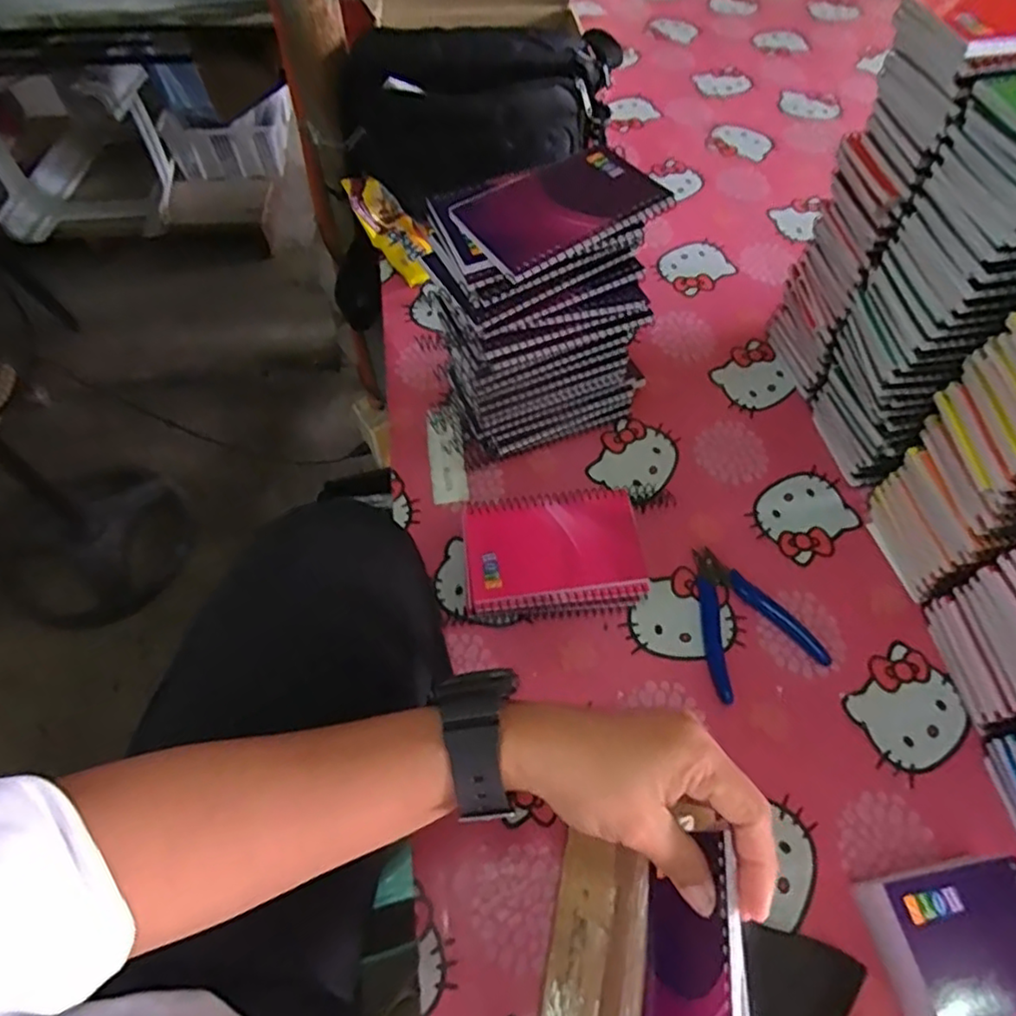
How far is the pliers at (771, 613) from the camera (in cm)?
49.4
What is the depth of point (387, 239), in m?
0.711
